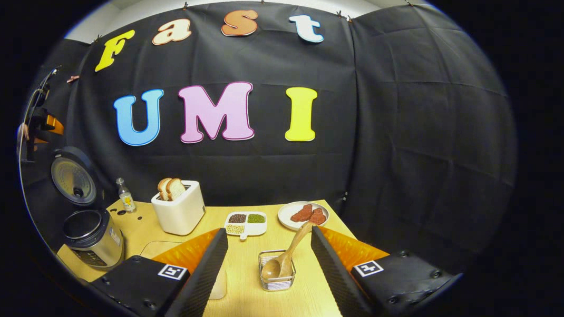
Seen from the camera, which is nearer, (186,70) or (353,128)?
(186,70)

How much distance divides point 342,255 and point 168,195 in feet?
1.887

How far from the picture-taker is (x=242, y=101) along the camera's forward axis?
2.483 ft

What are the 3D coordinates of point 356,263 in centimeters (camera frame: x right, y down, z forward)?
(4.8, 7.3, 7.7)

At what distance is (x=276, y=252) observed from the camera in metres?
0.355

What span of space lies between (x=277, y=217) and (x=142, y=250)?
557 mm

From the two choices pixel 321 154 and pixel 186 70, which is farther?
pixel 321 154

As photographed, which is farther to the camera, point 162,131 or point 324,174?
point 324,174

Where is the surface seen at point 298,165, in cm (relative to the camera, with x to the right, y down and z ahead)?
(9.0, 4.4, 90.8)

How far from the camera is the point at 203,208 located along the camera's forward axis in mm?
642

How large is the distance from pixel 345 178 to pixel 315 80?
0.696 meters

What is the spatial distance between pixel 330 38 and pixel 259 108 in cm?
76.5

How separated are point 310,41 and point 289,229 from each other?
1.127m

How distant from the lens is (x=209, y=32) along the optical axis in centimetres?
60.8

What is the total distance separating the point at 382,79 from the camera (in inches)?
29.27

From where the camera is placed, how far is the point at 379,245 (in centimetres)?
73.2

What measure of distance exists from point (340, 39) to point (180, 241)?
1.526 meters

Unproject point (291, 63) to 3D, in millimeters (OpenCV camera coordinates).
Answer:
(65, -583, 782)

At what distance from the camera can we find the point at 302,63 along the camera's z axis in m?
0.799

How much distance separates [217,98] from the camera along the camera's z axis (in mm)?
720

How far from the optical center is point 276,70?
77.0 centimetres
